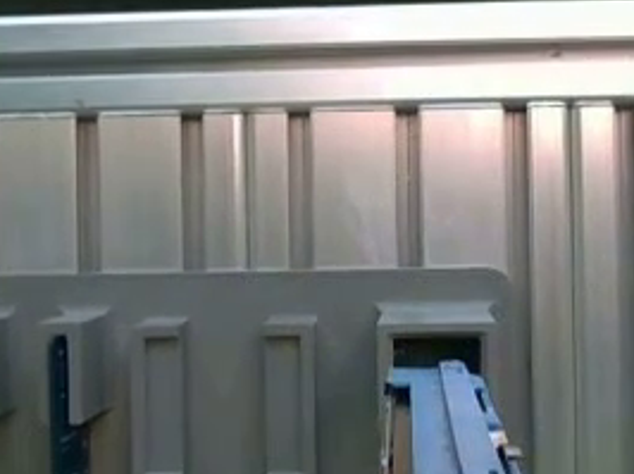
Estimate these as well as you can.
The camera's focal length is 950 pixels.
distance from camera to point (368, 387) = 338 mm
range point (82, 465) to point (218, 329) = 68 mm
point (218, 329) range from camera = 343 mm
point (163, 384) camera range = 340 mm
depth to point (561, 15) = 334 mm
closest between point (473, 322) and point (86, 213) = point (473, 322)
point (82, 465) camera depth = 345 mm
